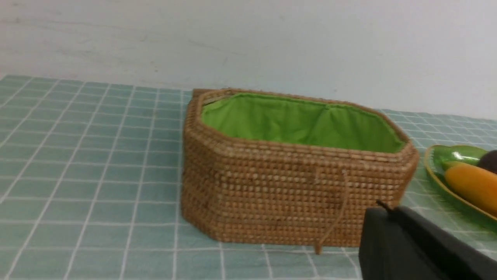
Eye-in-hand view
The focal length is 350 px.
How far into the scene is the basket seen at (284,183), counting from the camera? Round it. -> Around 34 cm.
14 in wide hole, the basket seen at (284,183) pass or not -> Yep.
